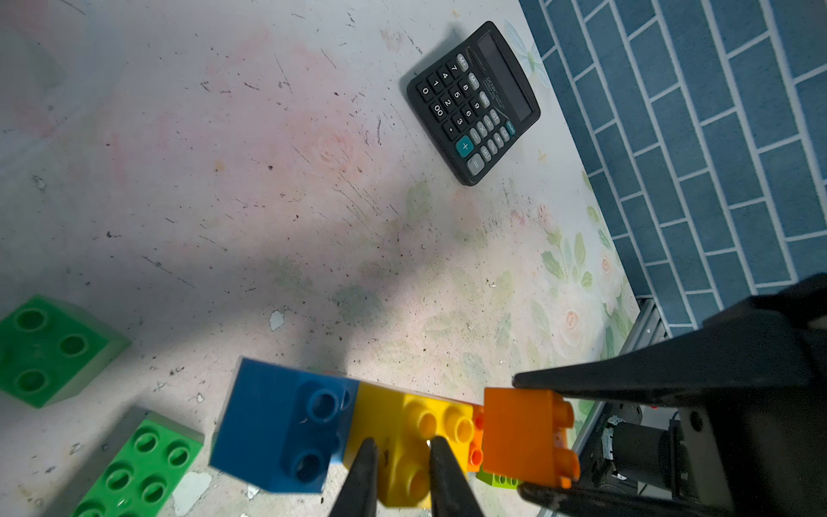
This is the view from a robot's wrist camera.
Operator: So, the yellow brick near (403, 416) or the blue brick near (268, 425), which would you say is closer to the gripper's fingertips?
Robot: the yellow brick
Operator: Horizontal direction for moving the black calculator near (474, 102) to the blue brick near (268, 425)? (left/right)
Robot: left
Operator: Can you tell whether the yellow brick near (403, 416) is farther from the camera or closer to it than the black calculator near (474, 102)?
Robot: closer
